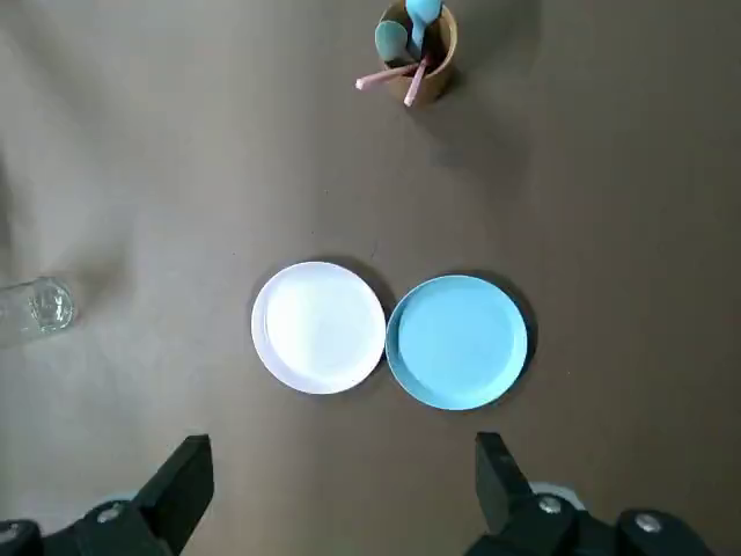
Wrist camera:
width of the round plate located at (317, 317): 18 cm
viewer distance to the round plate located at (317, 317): 61 cm
